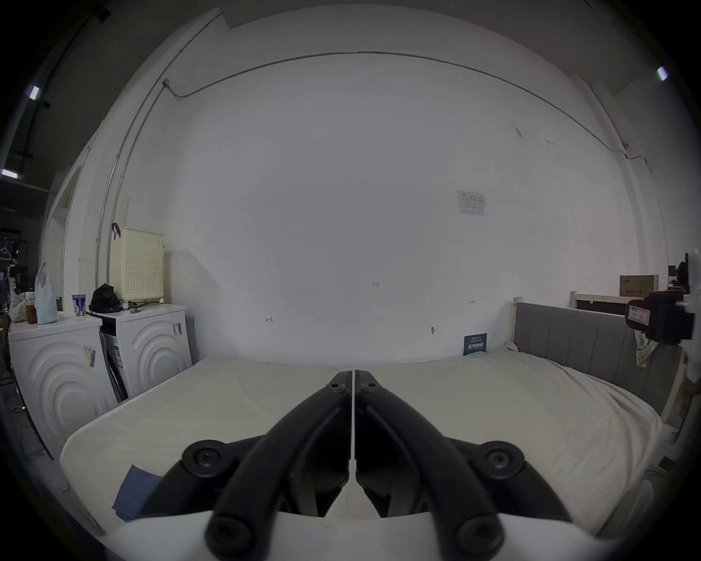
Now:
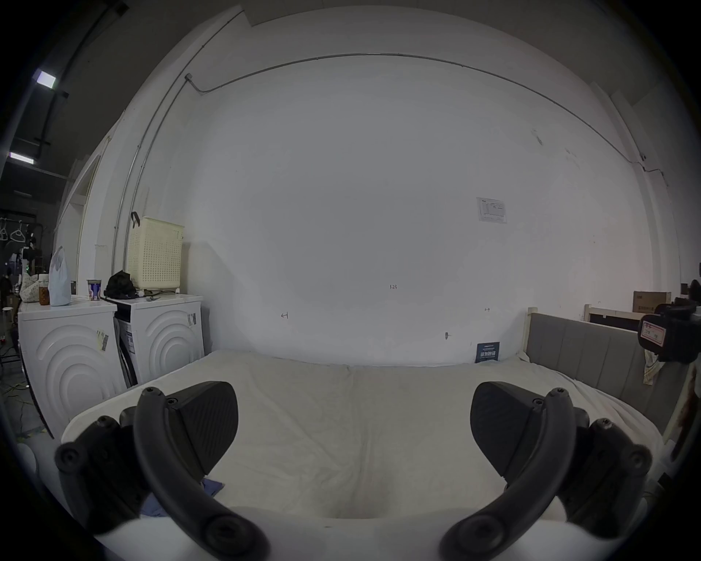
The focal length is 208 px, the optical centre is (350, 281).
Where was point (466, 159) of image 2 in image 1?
[444, 153]
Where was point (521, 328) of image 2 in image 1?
[507, 318]
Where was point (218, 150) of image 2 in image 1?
[196, 155]
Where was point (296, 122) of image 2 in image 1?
[273, 124]
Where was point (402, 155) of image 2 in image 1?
[380, 153]
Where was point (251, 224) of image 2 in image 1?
[231, 229]
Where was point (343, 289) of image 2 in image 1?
[326, 290]
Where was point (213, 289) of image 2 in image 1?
[196, 297]
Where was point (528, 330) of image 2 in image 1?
[514, 320]
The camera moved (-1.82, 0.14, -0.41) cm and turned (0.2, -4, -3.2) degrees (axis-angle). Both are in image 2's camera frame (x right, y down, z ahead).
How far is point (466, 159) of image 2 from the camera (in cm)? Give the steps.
In image 1: (444, 153)
Lens distortion: too large to triangulate
Depth ≈ 112.6 cm
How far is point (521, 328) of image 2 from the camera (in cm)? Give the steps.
In image 1: (507, 318)
Lens distortion: too large to triangulate
Depth ≈ 107.5 cm
